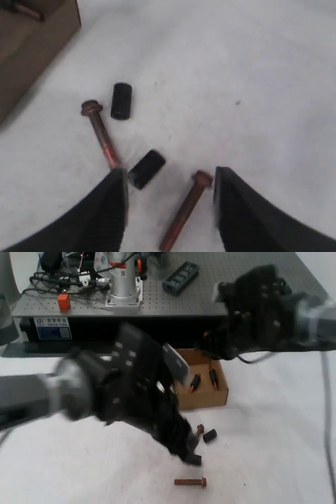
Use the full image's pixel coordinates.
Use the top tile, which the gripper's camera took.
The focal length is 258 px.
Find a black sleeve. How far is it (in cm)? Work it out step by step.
Location: (148, 168)
Opposite edges: (131, 184), (160, 155)
Size in the image = √((160 − 131)² + (184 − 155)²) = 41 px
Physical size ≈ 3.2 cm
Distance = focal length × physical size ÷ size in the image = 258 × 3.2 ÷ 41 = 20.1 cm
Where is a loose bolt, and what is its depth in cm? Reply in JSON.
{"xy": [184, 215], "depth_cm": 19.6}
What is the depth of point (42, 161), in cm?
21.1
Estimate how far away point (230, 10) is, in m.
0.295
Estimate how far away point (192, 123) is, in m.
0.236
